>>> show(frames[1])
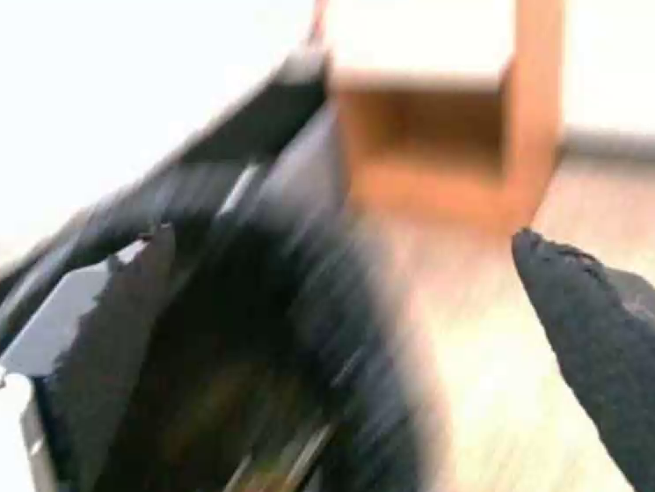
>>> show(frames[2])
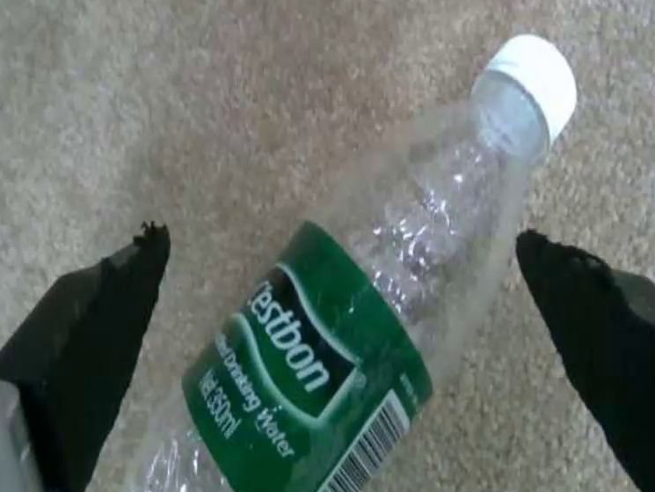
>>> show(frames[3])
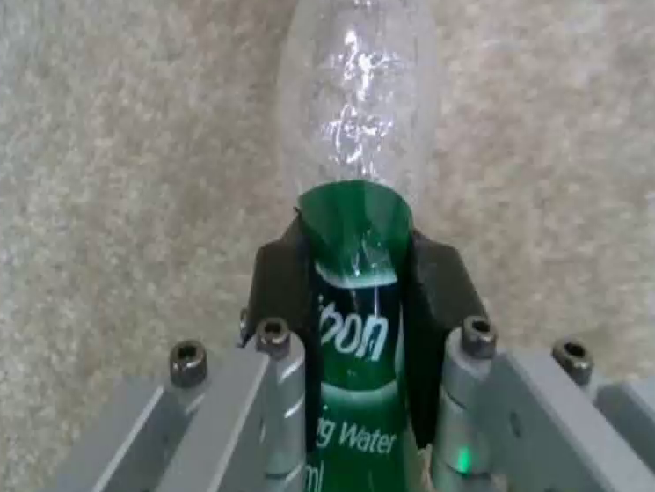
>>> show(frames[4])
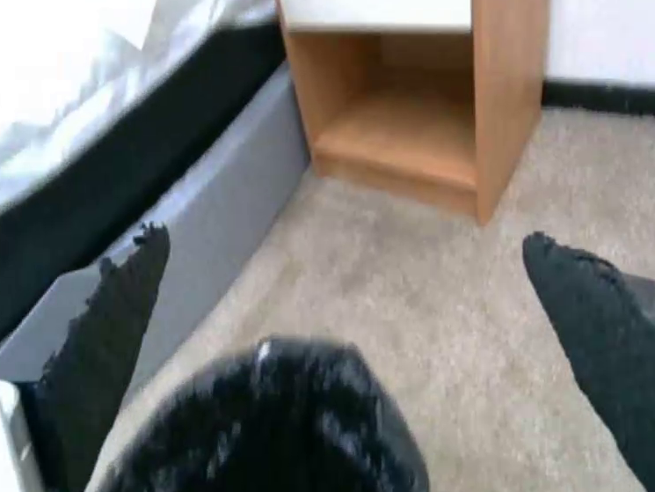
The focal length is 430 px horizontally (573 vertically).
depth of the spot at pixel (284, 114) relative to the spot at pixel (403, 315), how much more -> 7.6 inches
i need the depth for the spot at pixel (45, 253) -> 24.4 inches
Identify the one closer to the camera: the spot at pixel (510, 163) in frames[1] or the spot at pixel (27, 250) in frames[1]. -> the spot at pixel (27, 250) in frames[1]
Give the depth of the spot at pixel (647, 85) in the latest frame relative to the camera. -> 31.9 inches
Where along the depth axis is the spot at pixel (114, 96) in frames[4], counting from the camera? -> 24.7 inches
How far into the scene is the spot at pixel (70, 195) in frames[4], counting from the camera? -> 24.6 inches
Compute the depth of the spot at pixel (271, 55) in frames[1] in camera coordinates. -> 30.5 inches
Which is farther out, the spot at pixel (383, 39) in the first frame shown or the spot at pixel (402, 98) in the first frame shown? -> the spot at pixel (402, 98) in the first frame shown
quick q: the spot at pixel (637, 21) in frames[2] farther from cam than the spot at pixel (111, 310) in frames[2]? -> yep
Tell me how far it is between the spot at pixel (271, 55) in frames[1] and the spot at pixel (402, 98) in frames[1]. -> 18.9 inches
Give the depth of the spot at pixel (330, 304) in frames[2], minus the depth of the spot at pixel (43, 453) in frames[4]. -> 1.3 inches
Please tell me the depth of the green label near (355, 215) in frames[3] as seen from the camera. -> 4.3 inches
